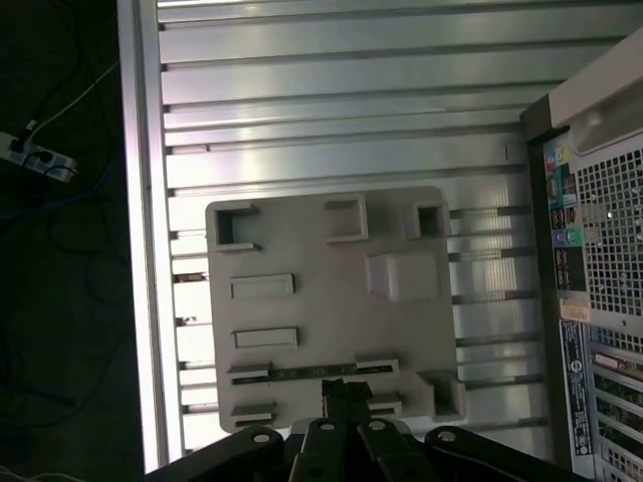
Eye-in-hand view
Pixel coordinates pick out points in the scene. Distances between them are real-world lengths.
For the log: distance between the spot at column 24, row 216 and the spot at column 328, row 16? Tell me briefly.
=> roughly 121.3 cm
What's the depth of the spot at column 24, row 216 in this frame? Answer in a sentence.
=> It's roughly 118.5 cm from the lens.
how far apart the spot at column 35, row 445 and the spot at column 34, row 358
Answer in a sentence.
=> I'd say 25.4 cm.
Give me the range from the camera to the spot at column 34, row 358. Tell me briefly.
=> Roughly 117.3 cm from the viewpoint.
From where this photo was taken, how far away is the spot at column 81, row 293? Answer in a sentence.
=> Its depth is about 118.2 cm.
distance camera the spot at column 77, row 53
Tell me briefly.
=> Around 121.4 cm.
